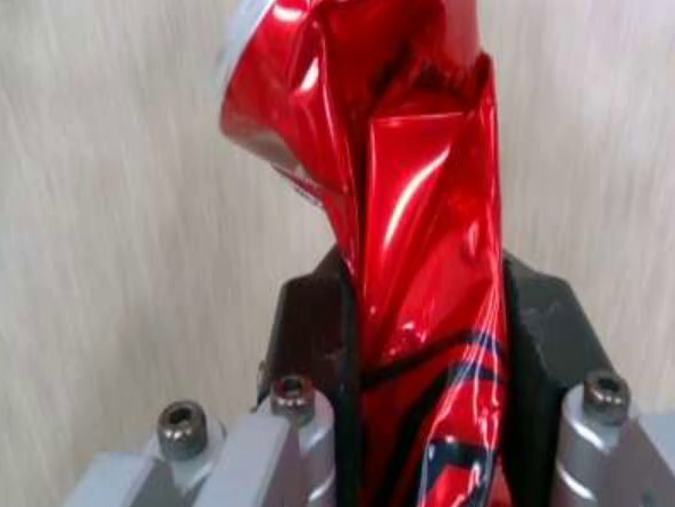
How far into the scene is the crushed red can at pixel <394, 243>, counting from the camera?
0.101 meters

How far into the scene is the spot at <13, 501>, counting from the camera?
0.217 meters

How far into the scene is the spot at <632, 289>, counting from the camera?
0.260 meters

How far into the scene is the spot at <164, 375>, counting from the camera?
0.235 meters

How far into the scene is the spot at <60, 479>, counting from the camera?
0.220 meters

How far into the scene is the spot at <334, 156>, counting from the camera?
0.101 meters

